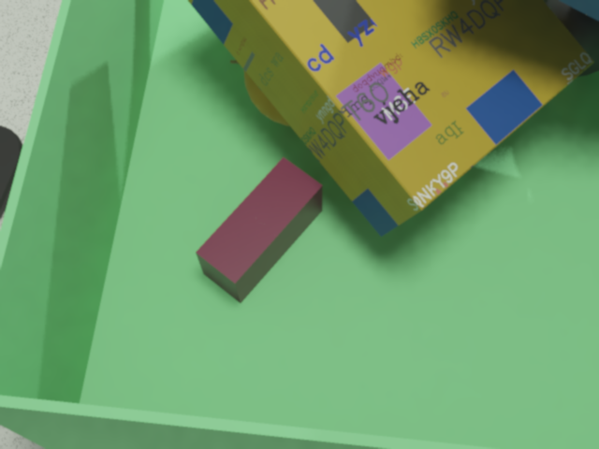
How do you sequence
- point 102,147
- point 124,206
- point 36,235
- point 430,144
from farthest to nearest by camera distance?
point 124,206 → point 102,147 → point 430,144 → point 36,235

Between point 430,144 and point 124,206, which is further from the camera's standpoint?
point 124,206

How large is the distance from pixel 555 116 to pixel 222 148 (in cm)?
24.1

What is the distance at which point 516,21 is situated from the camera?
52.5 centimetres

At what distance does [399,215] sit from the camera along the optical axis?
0.496m

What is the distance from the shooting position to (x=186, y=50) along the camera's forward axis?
0.647 metres

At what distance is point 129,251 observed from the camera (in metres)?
0.584

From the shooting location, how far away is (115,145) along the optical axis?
57.1cm

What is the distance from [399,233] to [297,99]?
0.133 m

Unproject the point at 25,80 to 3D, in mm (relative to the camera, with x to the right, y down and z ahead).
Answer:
(-205, -108, 644)

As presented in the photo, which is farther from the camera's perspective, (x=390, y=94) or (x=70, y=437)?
(x=390, y=94)

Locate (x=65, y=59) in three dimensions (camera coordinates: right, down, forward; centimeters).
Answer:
(-12.6, -8.9, 46.3)

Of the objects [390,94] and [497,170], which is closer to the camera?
[390,94]

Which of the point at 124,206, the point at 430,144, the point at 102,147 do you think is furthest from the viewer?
the point at 124,206

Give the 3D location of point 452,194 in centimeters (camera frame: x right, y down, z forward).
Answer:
(10.6, -2.1, 59.6)

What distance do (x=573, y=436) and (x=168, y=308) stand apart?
270 millimetres

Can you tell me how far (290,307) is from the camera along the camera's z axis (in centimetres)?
56.6

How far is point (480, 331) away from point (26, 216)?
0.294 metres

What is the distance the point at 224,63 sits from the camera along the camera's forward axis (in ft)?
2.107

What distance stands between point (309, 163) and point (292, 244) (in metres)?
0.063

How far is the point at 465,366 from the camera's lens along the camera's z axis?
548mm

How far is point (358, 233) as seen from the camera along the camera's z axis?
586 mm

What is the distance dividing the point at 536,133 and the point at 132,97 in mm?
288
